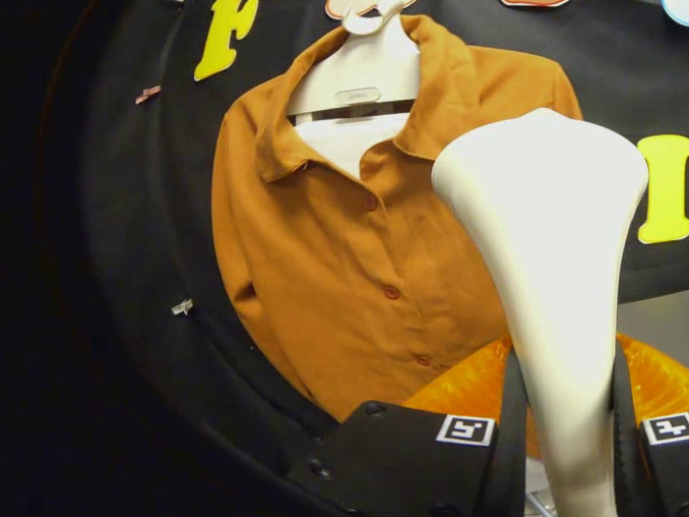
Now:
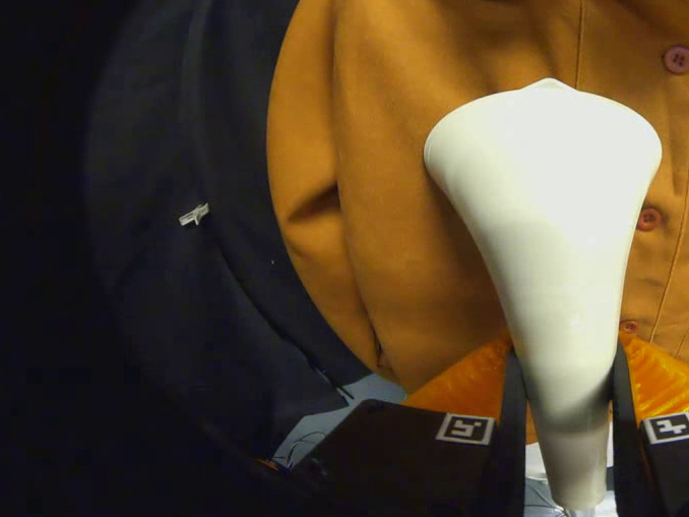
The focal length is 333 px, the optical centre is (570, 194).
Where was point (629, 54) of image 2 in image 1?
[345, 206]
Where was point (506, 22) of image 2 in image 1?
[294, 200]
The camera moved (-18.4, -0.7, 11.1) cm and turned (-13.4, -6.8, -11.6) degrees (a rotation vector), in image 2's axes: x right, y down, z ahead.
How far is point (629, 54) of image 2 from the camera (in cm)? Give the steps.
Match in image 1: (345, 206)
Lens distortion: too large to triangulate
Depth ≈ 14.0 cm
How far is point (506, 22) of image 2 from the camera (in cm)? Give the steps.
Match in image 1: (294, 200)
Lens distortion: too large to triangulate
Depth ≈ 13.0 cm
